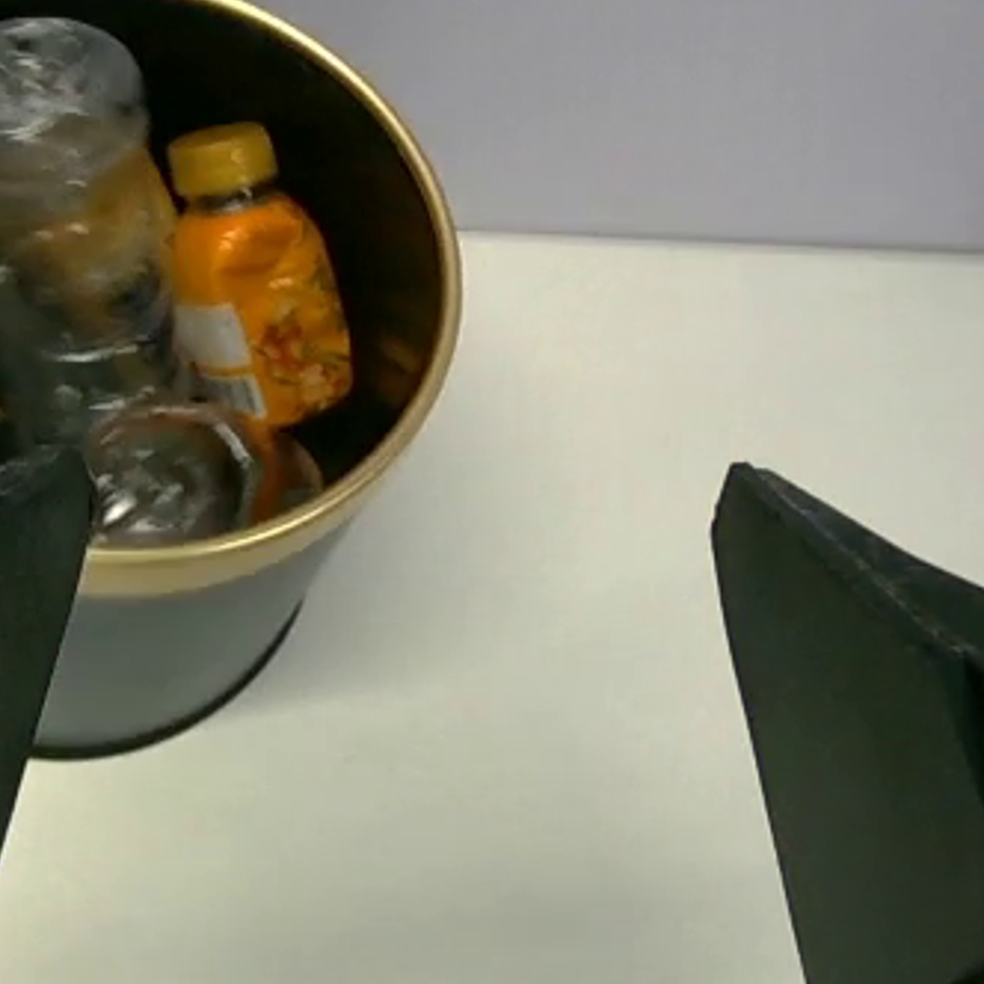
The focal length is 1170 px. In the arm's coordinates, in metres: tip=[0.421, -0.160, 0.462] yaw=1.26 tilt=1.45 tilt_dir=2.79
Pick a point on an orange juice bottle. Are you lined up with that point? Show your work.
Orange juice bottle: at (262, 336)
Spot straight below the gripper: (101, 900)
Gap right in the image ≈ 0.014 m
Gap up in the image ≈ 0.166 m
Image right, in the arm's axes = (cos(yaw), sin(yaw)) = (cos(1.26), sin(1.26)) = (0.306, 0.952)
Image up, in the arm's axes = (-sin(yaw), cos(yaw)) = (-0.952, 0.306)
Move = gap right × image right + gap up × image up = 0.014 × (0.306, 0.952) + 0.166 × (-0.952, 0.306) = (-0.154, 0.064) m
Goal = tip + move = (0.421, -0.160) + (-0.154, 0.064) = (0.267, -0.096) m
Distance to move = √((-0.154)² + 0.064²) = 0.167 m
Lined up (within 0.02 m)? 0.167 ≥ 0.02, so no
